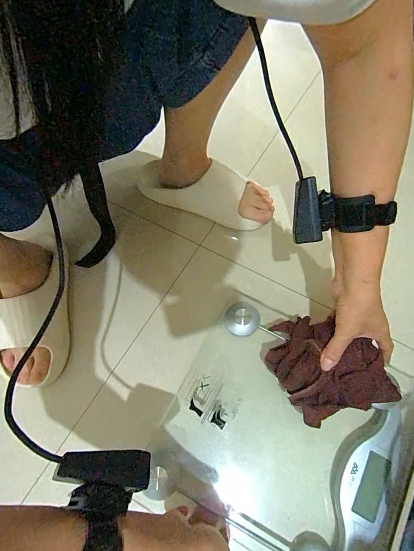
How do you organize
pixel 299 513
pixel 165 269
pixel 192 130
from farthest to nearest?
pixel 165 269 → pixel 192 130 → pixel 299 513

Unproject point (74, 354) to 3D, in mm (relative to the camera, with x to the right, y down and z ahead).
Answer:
(-213, 129, 468)

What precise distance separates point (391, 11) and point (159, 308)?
428mm

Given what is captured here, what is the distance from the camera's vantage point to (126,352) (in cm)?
46.2

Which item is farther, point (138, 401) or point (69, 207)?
point (69, 207)

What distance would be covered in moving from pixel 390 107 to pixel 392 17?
58 millimetres

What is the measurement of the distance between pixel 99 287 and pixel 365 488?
1.626ft

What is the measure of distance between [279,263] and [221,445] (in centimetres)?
31.2

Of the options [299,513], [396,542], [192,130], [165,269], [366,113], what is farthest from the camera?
[165,269]

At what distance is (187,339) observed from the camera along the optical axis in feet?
1.51

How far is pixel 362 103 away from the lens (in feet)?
0.85

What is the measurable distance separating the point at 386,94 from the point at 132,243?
0.42 meters

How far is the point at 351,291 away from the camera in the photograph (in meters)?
0.32

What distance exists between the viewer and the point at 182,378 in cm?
43.5

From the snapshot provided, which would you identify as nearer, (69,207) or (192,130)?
(192,130)

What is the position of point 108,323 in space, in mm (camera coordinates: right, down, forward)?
(-164, 82, 485)

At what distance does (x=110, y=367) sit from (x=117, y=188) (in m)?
0.32

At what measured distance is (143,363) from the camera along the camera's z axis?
1.482ft

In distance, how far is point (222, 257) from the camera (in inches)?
20.48

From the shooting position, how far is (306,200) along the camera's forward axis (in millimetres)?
319

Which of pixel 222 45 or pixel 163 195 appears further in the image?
pixel 163 195

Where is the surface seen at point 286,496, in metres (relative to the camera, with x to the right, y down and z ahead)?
(0.105, 0.296, 0.352)

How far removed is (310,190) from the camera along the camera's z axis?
316mm
